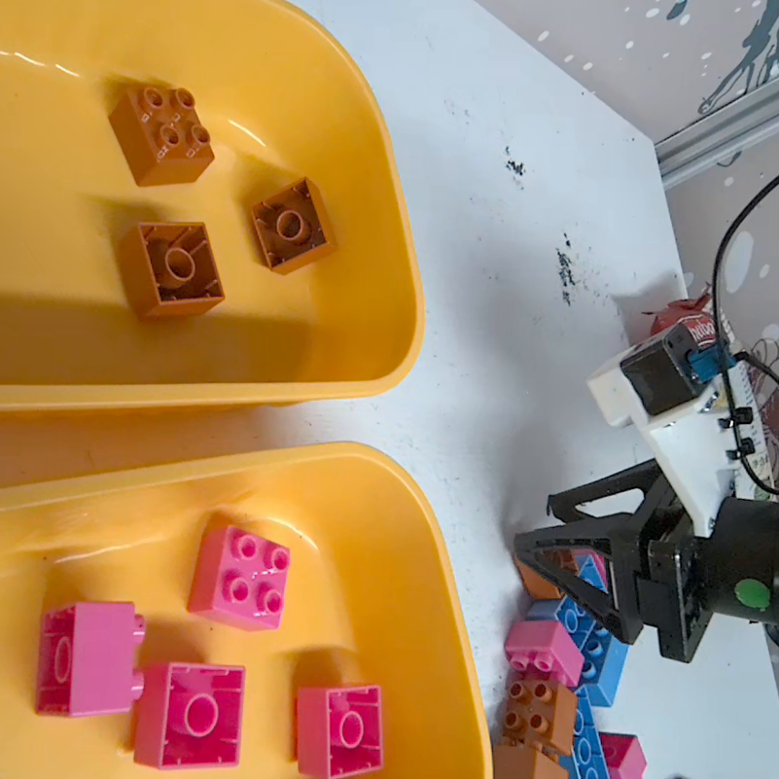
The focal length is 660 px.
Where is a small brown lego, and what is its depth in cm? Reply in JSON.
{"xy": [161, 132], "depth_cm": 27.0}
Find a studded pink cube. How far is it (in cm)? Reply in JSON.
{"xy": [239, 586], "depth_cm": 25.3}
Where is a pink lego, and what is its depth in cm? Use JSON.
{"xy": [336, 712], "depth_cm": 27.7}
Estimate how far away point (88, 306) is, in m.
0.259
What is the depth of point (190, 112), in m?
0.286
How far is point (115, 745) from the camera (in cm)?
22.9
